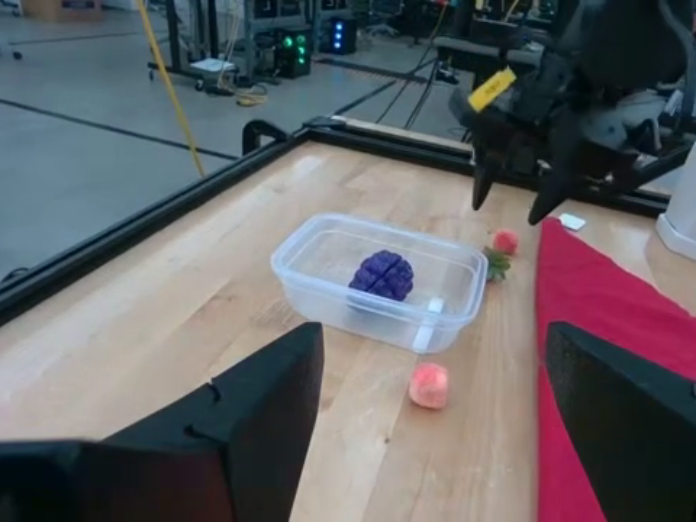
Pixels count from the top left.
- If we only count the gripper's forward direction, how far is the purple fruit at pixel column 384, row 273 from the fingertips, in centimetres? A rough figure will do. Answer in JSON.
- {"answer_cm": 28}
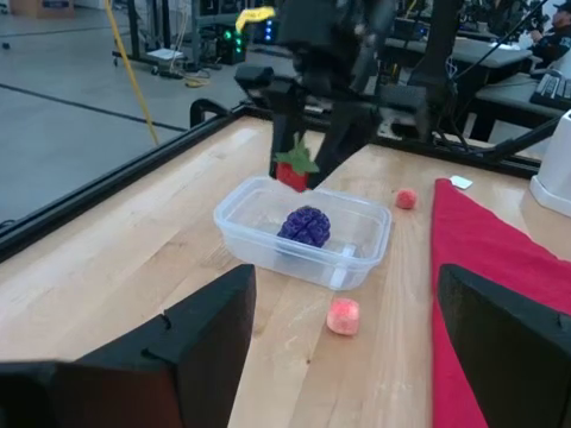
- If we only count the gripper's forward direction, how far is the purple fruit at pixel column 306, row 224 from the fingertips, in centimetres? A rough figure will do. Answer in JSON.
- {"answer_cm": 28}
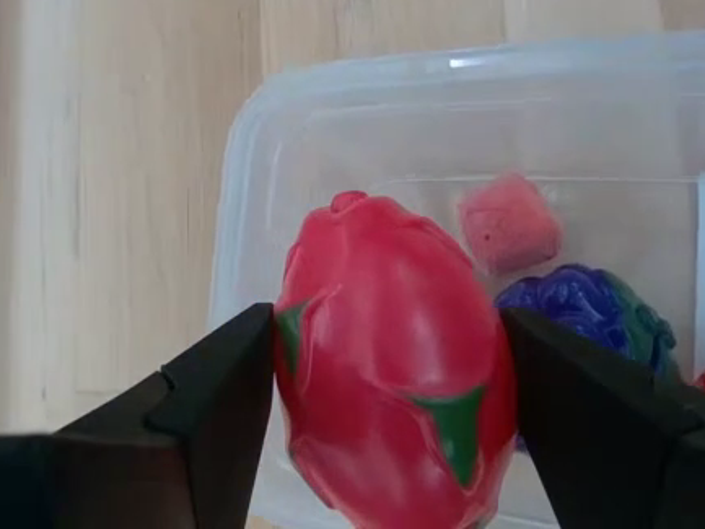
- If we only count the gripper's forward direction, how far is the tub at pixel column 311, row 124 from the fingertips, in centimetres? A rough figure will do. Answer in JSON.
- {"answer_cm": 9}
